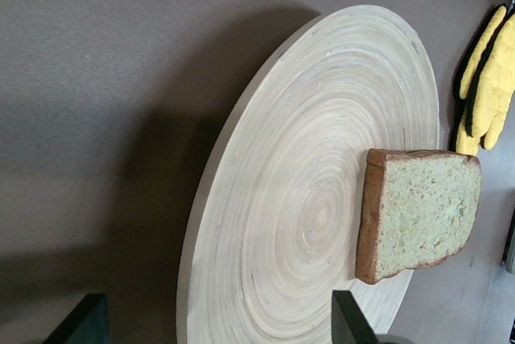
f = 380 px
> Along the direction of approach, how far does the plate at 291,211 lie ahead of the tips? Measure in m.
Around 0.090m
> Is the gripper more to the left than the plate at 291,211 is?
Yes
